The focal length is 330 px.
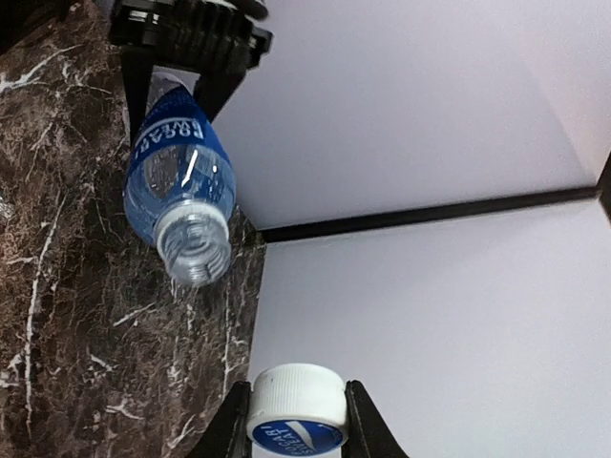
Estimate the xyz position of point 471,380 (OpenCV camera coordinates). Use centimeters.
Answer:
(34.6, 29.8, 53.9)

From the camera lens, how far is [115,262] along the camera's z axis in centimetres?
38.8

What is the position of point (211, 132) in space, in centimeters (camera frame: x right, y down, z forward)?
(-4.5, -5.1, 16.3)

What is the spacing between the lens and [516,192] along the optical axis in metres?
0.69

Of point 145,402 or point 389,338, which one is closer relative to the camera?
point 145,402

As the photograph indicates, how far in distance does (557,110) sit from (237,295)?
30.78 inches

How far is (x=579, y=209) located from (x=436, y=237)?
1.374 ft

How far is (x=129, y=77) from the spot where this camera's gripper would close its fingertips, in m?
0.19

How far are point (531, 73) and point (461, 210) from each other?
38.4cm

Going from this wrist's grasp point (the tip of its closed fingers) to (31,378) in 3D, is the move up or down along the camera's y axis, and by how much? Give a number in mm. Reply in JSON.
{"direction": "down", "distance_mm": 104}

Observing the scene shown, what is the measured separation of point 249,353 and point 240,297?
13.3cm

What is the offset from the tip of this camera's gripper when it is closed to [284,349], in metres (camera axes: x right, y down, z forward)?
(-0.029, 0.220, 0.617)

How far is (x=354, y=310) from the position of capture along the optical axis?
28.06 inches

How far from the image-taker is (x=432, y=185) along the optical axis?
707mm

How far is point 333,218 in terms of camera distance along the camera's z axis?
84.1cm

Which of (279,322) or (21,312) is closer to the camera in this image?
(21,312)

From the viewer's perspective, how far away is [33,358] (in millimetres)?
249

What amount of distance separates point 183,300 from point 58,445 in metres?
0.31

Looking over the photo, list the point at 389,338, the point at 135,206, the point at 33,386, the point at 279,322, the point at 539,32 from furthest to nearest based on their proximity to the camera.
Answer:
1. the point at 279,322
2. the point at 389,338
3. the point at 539,32
4. the point at 33,386
5. the point at 135,206

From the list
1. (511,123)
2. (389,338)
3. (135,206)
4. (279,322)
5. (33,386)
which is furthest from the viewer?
(279,322)

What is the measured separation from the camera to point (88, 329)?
328 millimetres

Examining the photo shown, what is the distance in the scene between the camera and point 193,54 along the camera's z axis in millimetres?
169

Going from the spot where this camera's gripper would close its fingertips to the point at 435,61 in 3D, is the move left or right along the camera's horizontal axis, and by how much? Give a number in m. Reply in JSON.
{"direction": "right", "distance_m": 0.230}

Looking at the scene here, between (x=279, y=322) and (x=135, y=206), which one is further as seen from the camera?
(x=279, y=322)

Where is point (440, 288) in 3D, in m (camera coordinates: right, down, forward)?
(0.319, 0.130, 0.671)

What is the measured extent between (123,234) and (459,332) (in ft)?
2.11

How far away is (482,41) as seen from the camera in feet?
1.35
